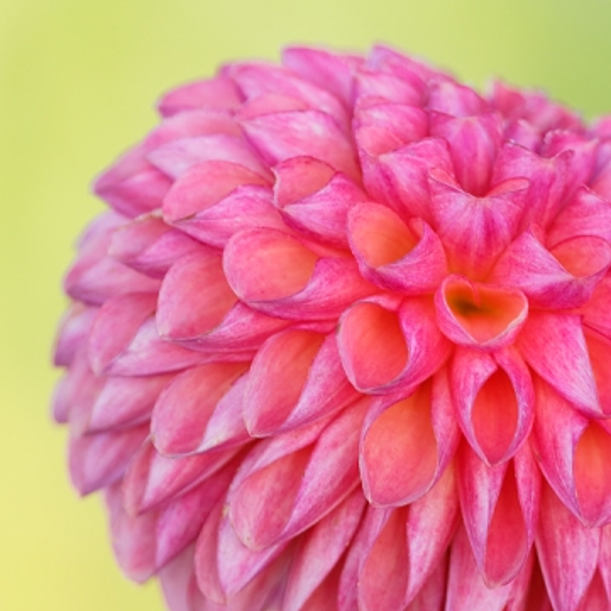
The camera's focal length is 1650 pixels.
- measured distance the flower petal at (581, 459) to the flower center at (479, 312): 2.2 centimeters
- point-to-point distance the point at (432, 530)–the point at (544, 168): 4.5 centimeters
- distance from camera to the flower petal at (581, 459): 19.7 centimeters
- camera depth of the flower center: 20.3 centimeters
